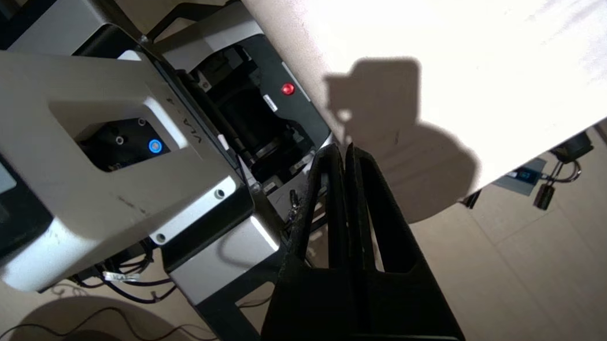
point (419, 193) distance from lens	0.296 m
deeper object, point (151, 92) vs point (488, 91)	point (151, 92)
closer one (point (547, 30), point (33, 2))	point (547, 30)
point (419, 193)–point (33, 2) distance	0.456 m
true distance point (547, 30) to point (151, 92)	0.353 m
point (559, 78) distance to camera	0.256 m
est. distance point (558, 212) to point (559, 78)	0.894 m
